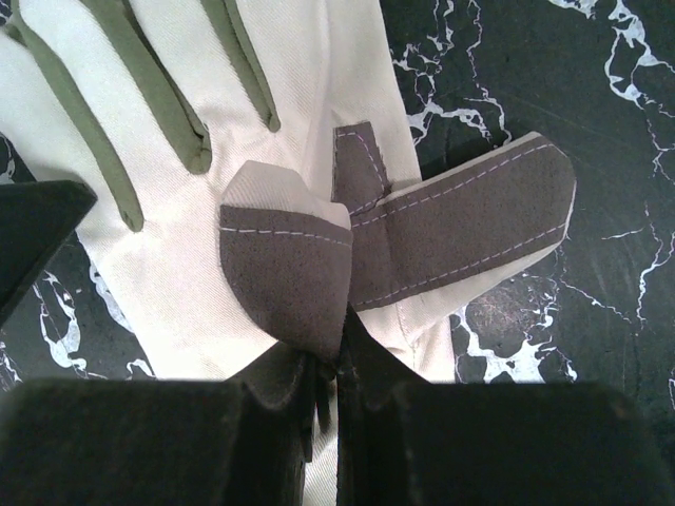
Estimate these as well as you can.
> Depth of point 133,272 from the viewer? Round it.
16 centimeters.
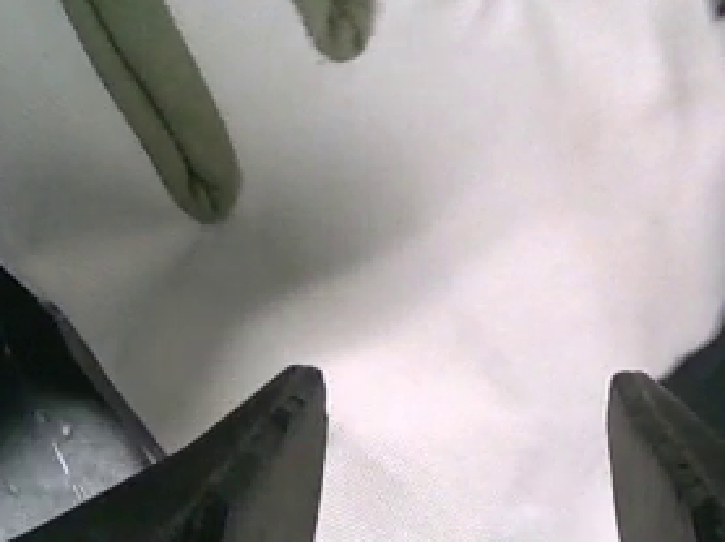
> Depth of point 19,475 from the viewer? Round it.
17 centimeters.
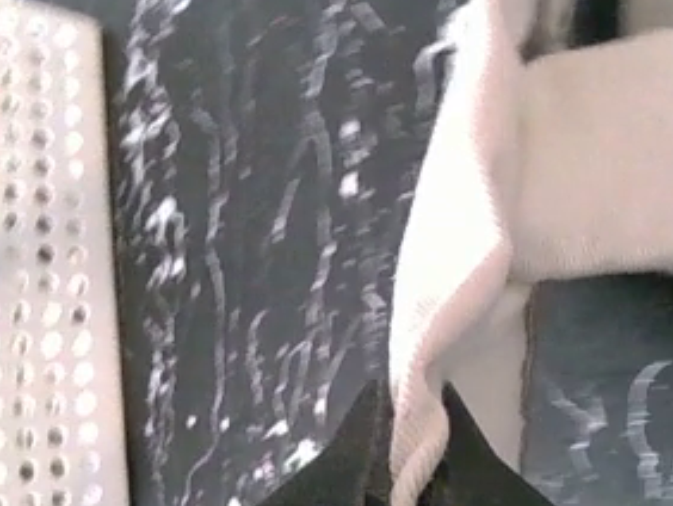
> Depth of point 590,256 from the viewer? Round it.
16 centimeters.
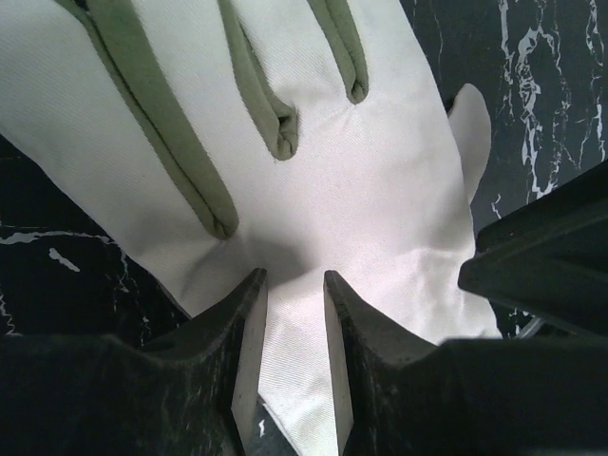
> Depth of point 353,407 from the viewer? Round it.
7 centimeters.
